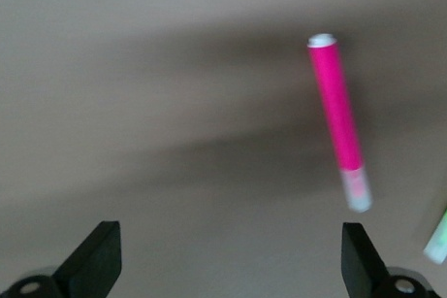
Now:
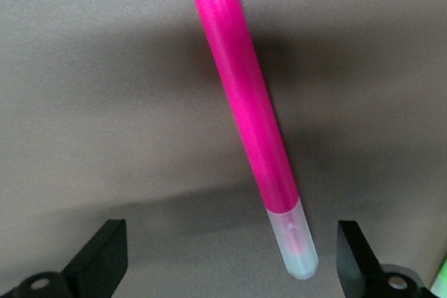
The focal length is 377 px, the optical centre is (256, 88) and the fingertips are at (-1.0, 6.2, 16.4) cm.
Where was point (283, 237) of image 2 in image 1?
[349, 185]
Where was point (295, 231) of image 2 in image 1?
[358, 182]
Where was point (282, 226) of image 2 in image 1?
[349, 178]
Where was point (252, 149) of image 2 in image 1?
[336, 132]
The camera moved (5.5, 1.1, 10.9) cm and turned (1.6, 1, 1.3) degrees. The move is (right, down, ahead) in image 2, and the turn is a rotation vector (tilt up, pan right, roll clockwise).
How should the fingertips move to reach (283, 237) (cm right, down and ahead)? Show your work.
In image 1: (349, 185)
Lens distortion: small
Corrected for the turn = (349, 185) rotated by (-1.6, -1, -1.3) degrees = (345, 194)
Disparity in x = 345 - 283 = 62 px
Pixels from centre = 345 - 256 = 89 px
Depth = (focal length * move right - pixels from centre * move ahead) / disparity = (377 * 5.5 - 89 * 10.9) / 62 = (2073.5 - 970.1) / 62 = 1103.4 / 62 = 17.8 cm
Right of the camera = (x - centre x) * depth / focal length = (283 - 256) * 17.8 / 377 = 1.3 cm
Down from the camera = (y - centre y) * depth / focal length = (237 - 88) * 17.8 / 377 = 7.0 cm
From the fingertips = (right, down, depth) - fingertips = (1.3, 7.0, 17.8) - (-1.0, 6.2, 16.4) = (2.3, 0.8, 1.4) cm
Between the fingers? maybe
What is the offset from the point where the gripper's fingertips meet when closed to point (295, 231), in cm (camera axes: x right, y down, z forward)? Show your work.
In image 1: (358, 182)
Lens distortion: small
Corrected for the turn = (358, 182) rotated by (-1.6, -1, -1.3) degrees = (354, 191)
Disparity in x = 354 - 295 = 59 px
Pixels from centre = 354 - 256 = 98 px
Depth = (focal length * move right - pixels from centre * move ahead) / disparity = (377 * 5.5 - 98 * 10.9) / 59 = (2073.5 - 1068.2) / 59 = 1005.3 / 59 = 17.0 cm
Right of the camera = (x - centre x) * depth / focal length = (295 - 256) * 17.0 / 377 = 1.8 cm
Down from the camera = (y - centre y) * depth / focal length = (231 - 88) * 17.0 / 377 = 6.4 cm
From the fingertips = (right, down, depth) - fingertips = (1.8, 6.4, 17.0) - (-1.0, 6.2, 16.4) = (2.8, 0.2, 0.6) cm
Between the fingers? maybe
